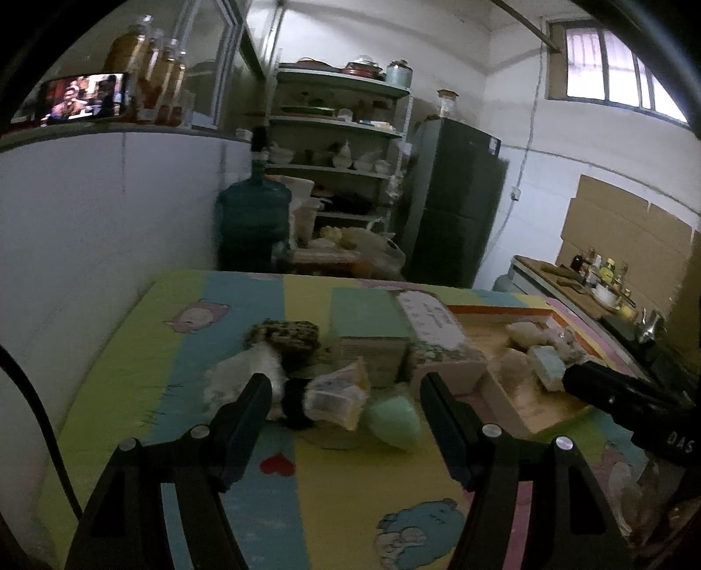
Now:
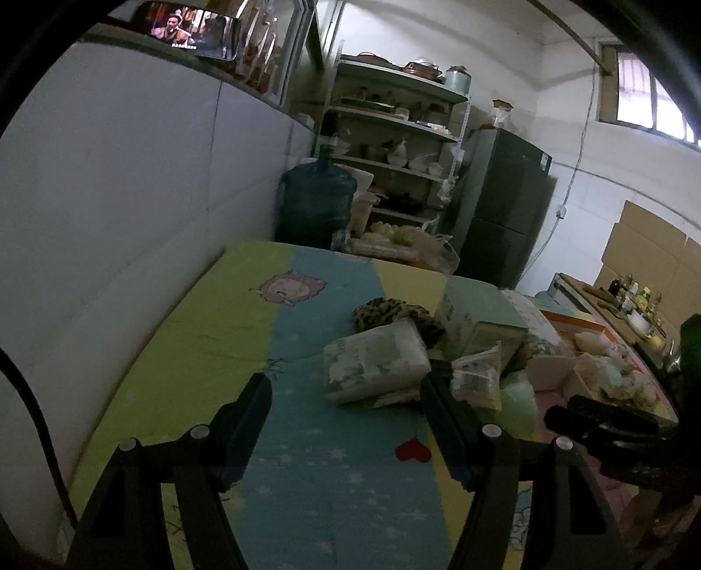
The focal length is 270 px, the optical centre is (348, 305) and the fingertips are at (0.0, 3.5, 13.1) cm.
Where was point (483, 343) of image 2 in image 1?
[354, 357]
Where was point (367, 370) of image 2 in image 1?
[226, 393]
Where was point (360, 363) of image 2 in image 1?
[222, 387]
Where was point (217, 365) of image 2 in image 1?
[129, 393]
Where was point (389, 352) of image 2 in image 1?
[243, 376]
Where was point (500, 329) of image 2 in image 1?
[370, 342]
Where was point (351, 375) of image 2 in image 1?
[215, 398]
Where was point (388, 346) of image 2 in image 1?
[243, 370]
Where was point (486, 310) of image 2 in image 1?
[356, 322]
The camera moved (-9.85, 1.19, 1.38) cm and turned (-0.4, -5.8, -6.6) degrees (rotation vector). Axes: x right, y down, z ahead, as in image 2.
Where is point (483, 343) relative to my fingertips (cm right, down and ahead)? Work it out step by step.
Same point in image 1: (354, 357)
Lens distortion: too large to triangulate
Estimated depth ≈ 22.4 cm
Right of the camera ≈ 12.3 cm
Down from the camera ≈ 3.5 cm
Offset = (right, down, depth) − fingertips = (12.3, 3.5, 22.4) − (0.0, 3.5, 13.1) = (12.3, 0.0, 9.3) cm
Would the fingertips close on that exact spot? no
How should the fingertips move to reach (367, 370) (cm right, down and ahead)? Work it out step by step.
Same point in image 1: (226, 393)
Lens distortion: too large to triangulate
Estimated depth ≈ 18.7 cm
Right of the camera = (x − centre x) × depth / focal length = (367 − 348) × 18.7 / 270 = 1.3 cm
Down from the camera = (y − centre y) × depth / focal length = (370 − 305) × 18.7 / 270 = 4.5 cm
Offset = (right, down, depth) − fingertips = (1.3, 4.5, 18.7) − (0.0, 3.5, 13.1) = (1.3, 1.0, 5.6) cm
Would the fingertips close on that exact spot? no
